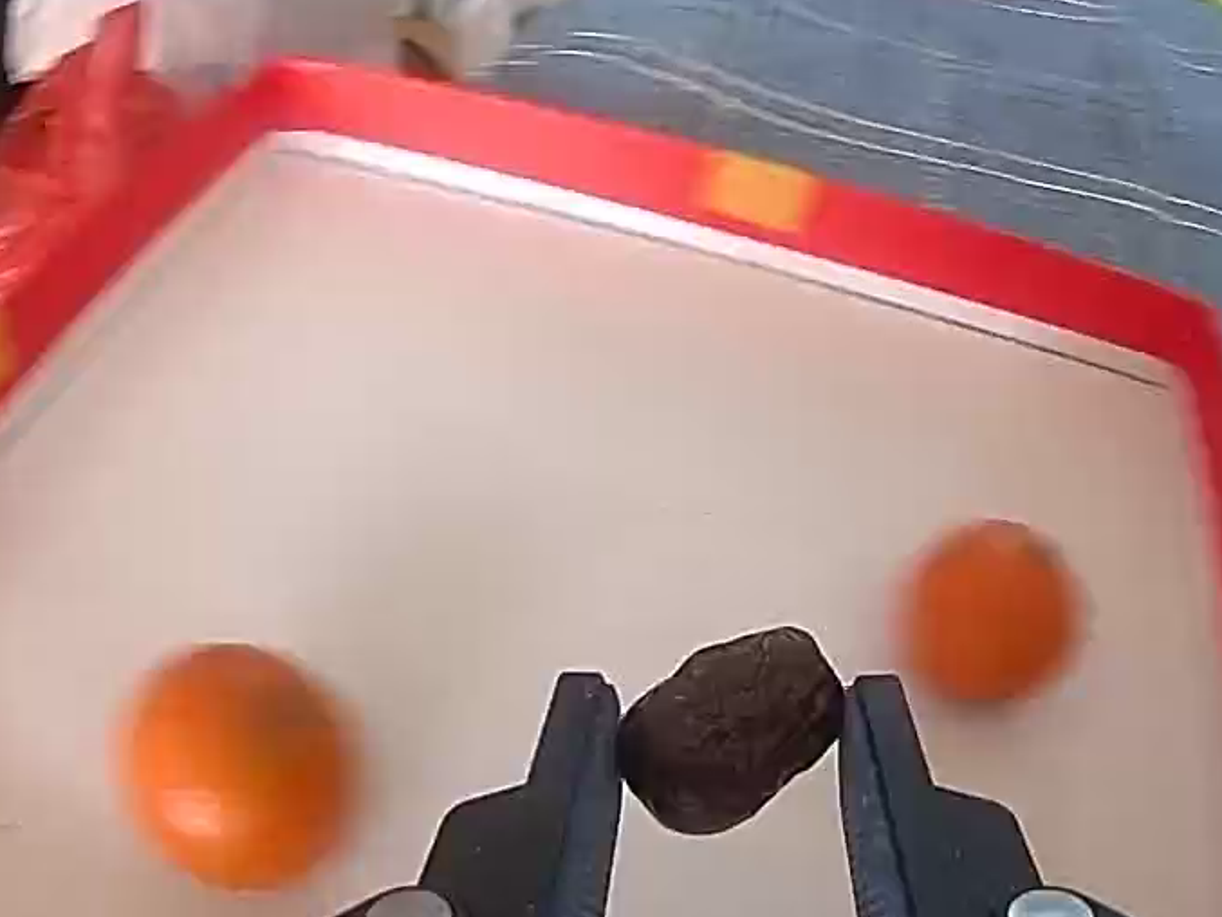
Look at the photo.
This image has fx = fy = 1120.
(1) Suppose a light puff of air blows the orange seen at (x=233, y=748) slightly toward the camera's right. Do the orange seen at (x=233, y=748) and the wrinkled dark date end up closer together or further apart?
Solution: closer together
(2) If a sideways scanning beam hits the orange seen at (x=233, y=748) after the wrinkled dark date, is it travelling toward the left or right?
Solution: left
